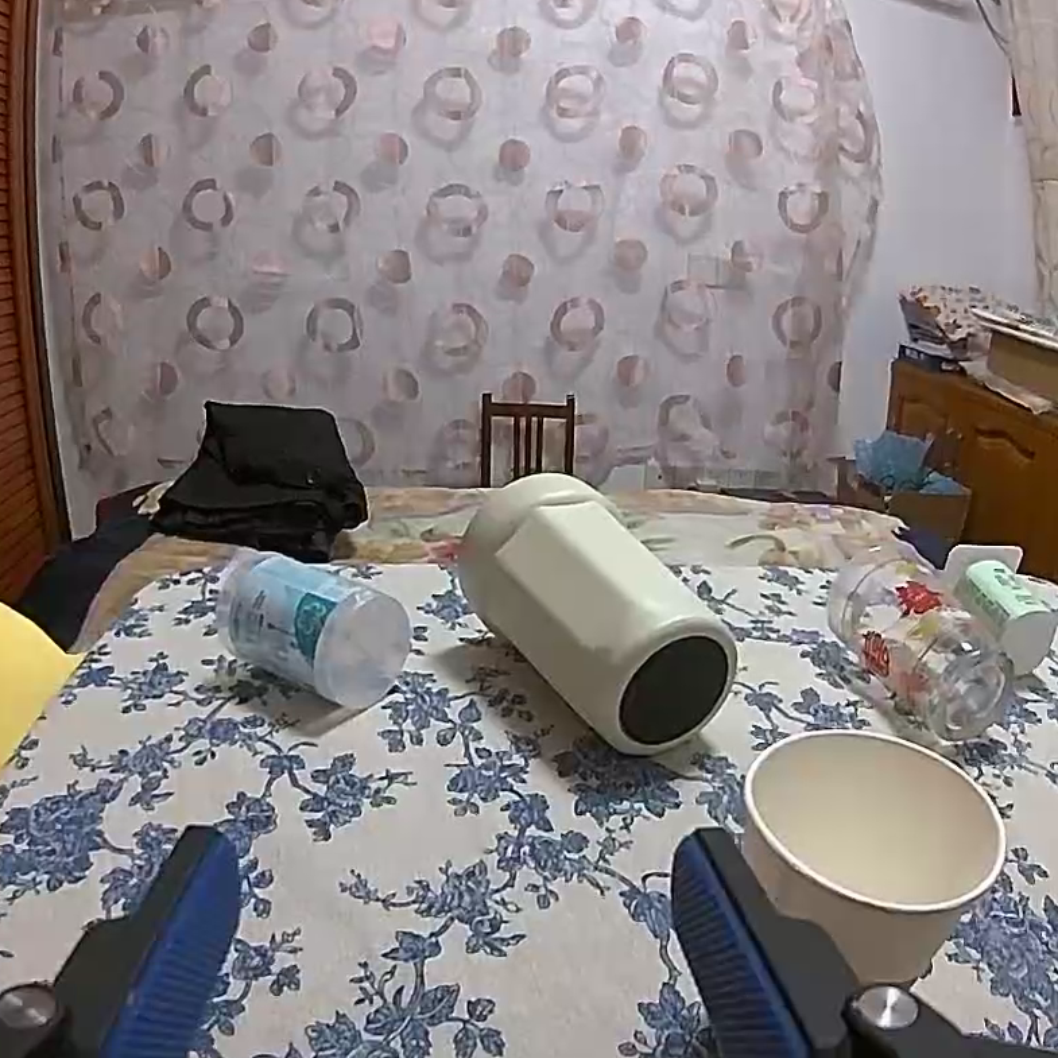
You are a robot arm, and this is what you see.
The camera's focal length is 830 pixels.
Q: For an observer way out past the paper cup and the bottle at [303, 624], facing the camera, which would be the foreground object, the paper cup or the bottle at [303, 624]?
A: the bottle
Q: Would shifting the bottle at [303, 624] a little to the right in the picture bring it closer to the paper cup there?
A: yes
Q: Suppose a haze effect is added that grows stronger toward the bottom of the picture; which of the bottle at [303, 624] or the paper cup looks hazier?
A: the paper cup
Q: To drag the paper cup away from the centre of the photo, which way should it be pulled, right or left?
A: right
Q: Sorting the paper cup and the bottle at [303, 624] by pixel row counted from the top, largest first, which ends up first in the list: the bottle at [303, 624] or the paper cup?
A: the paper cup
